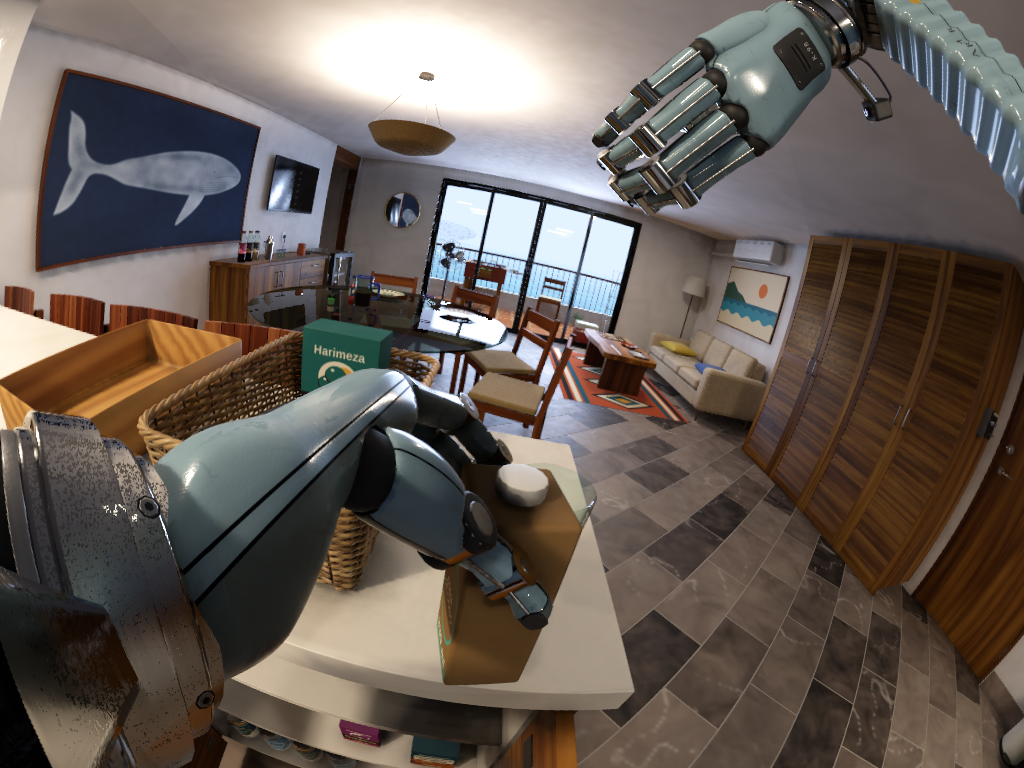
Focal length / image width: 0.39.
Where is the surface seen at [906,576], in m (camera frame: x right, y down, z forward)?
(2.706, 1.321, 1.493)

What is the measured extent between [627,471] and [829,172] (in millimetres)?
2371

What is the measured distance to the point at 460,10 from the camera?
109.3 centimetres

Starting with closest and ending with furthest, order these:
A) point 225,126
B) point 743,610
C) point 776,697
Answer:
point 776,697
point 743,610
point 225,126

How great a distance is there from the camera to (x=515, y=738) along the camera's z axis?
0.372 metres

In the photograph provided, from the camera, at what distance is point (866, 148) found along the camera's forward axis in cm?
106.4

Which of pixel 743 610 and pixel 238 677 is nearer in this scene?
pixel 238 677

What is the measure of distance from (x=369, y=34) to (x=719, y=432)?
4.420 meters

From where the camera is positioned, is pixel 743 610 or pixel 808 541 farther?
pixel 808 541

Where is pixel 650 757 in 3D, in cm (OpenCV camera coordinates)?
(44.1, 118.9, 80.0)

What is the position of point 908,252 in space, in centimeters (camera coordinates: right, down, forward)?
(274.5, -91.0, 163.3)

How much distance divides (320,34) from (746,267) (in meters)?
5.282

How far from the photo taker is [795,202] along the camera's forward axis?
2286 mm

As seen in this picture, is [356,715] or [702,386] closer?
[356,715]

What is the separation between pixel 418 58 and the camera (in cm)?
160.4

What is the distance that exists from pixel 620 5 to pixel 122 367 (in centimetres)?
175.6

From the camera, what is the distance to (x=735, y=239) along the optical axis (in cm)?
481.1

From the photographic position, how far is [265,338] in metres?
0.879

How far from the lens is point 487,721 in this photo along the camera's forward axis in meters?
0.438

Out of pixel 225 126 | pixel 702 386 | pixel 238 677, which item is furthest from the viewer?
pixel 702 386

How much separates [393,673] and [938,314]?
10.061 ft

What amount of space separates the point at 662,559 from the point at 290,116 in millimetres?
4617

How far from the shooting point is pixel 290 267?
3204 millimetres
